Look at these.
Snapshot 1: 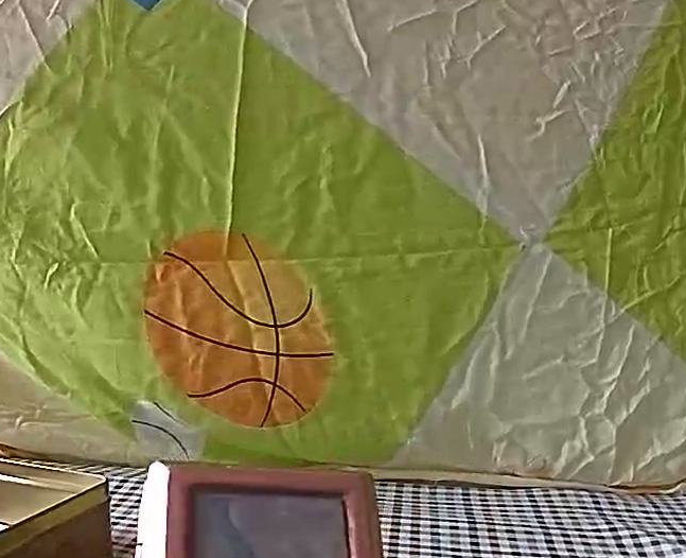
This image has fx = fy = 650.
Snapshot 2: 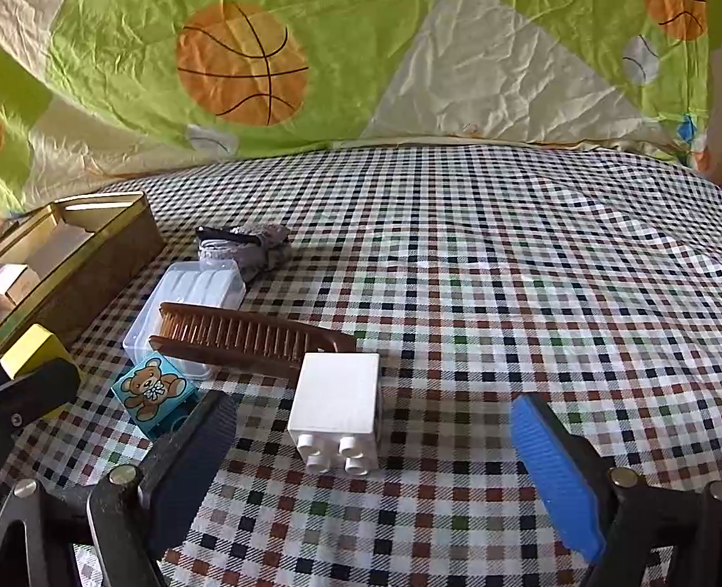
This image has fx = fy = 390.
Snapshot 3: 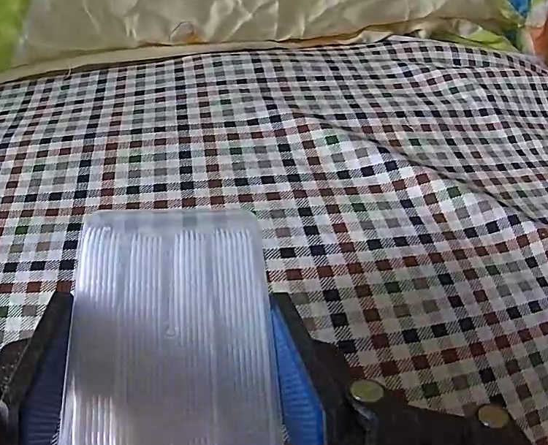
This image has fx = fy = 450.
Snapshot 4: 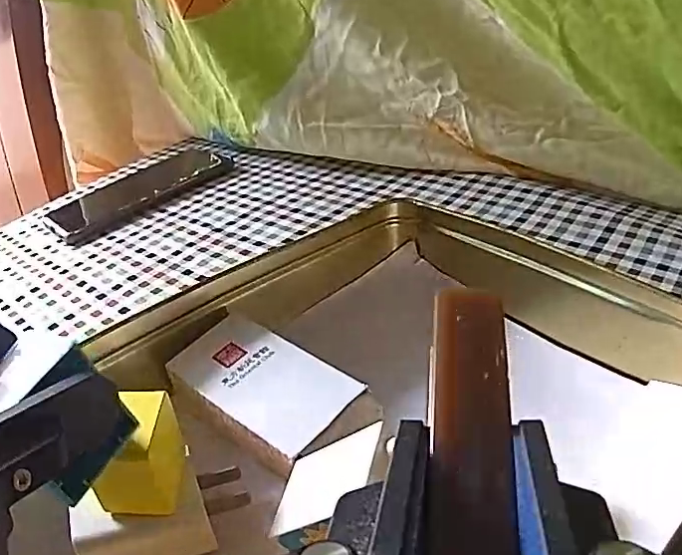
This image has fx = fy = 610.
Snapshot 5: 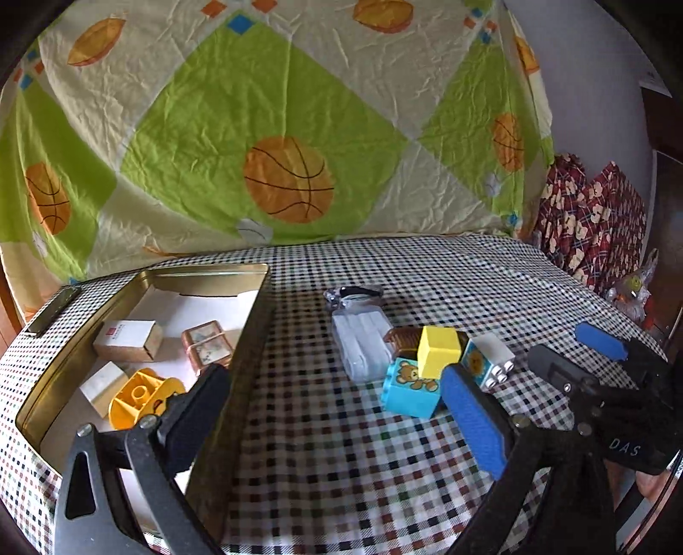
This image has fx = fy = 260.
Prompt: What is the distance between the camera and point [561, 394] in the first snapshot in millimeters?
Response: 522 mm.

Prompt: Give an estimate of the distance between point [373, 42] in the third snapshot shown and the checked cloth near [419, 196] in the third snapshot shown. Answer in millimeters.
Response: 173 mm

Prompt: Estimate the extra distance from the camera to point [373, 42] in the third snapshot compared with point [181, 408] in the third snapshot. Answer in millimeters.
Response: Just about 242 mm.

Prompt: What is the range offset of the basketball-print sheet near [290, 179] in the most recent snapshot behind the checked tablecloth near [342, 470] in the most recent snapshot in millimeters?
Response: Around 265 mm deeper.

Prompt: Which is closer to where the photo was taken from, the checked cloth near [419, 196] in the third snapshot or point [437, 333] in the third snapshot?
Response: Point [437, 333] in the third snapshot is nearer.

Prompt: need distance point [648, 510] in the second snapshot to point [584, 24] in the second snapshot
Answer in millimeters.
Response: 476 mm

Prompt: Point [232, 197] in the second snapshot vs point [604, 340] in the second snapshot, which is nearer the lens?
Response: The closer one is point [604, 340] in the second snapshot.

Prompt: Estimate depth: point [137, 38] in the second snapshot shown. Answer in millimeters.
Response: I'd estimate 322 mm.

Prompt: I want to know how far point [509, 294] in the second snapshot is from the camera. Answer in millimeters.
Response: I'd estimate 222 mm.

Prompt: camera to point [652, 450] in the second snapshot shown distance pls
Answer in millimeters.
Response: Close to 127 mm.

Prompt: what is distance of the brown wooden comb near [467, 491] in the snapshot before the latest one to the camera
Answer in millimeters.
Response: That's 104 mm.

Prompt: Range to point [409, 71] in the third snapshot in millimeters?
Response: 311 mm or so.

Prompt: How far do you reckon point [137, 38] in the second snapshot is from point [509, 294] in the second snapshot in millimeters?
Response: Close to 477 mm.

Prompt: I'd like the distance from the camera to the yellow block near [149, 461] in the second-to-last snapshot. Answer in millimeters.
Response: Roughly 166 mm from the viewpoint.

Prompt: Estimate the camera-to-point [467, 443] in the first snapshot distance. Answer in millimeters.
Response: Close to 524 mm.

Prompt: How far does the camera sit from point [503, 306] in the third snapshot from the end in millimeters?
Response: Close to 181 mm.

